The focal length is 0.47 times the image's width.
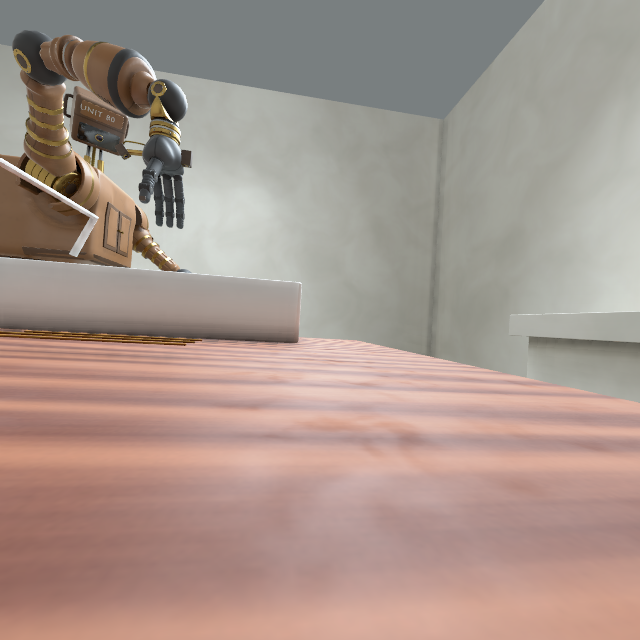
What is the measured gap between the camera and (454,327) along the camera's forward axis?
7.946ft

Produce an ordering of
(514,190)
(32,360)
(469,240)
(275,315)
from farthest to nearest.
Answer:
(469,240), (514,190), (275,315), (32,360)

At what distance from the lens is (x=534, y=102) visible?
178.2cm

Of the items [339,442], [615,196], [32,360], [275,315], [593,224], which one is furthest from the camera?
[593,224]

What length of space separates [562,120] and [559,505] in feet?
7.182

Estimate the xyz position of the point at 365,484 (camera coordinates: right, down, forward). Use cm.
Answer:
(1.1, 3.8, 7.3)

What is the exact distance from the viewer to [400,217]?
272.7 centimetres

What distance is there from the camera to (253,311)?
1.807 ft

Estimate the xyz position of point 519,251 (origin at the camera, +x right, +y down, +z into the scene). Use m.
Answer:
(1.149, -0.395, 1.822)

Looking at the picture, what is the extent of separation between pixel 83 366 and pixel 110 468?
16.7 centimetres

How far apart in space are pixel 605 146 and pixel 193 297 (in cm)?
182.5

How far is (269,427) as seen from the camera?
109mm

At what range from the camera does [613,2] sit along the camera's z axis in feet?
4.524

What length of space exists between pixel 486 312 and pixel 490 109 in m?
1.394

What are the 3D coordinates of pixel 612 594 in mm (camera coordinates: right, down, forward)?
(42, 40, 46)

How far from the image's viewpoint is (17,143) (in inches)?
90.22

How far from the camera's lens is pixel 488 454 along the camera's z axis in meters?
0.096

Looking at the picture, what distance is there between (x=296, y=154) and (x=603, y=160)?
1.990 metres

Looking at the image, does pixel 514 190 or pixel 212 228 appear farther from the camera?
pixel 212 228

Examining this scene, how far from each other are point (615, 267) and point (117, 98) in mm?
1775

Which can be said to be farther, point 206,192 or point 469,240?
point 206,192

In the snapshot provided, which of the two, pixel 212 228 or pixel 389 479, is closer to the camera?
pixel 389 479

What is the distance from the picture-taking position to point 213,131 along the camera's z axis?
8.194 ft
